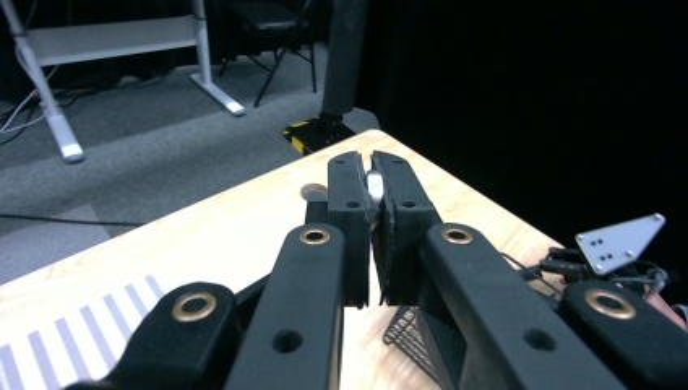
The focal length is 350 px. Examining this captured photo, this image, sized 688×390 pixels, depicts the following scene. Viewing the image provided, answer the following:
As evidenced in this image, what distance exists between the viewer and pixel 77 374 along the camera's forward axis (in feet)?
1.10

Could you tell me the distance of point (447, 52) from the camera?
1.22 meters

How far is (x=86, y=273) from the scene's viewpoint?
16.18 inches

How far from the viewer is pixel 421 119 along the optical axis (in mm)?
1413

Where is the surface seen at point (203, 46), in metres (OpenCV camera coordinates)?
(-0.767, -0.813, 1.912)

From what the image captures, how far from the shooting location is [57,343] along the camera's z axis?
351 millimetres

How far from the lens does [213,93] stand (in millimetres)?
1973

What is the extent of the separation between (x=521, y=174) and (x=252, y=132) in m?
1.27

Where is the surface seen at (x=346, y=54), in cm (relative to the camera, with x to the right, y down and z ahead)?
(1.0, -60.8, 151.9)

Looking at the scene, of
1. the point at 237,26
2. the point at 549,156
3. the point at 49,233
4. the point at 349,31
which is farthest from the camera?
the point at 237,26

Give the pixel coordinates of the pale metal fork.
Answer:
[374,186]

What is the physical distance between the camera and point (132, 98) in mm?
1895

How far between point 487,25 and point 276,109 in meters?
1.25

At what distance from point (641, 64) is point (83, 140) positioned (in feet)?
6.63

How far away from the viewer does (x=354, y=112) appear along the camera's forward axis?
6.751 feet

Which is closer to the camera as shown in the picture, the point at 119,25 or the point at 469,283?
the point at 469,283

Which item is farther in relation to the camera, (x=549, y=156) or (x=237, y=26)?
(x=237, y=26)

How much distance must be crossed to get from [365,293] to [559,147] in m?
1.12
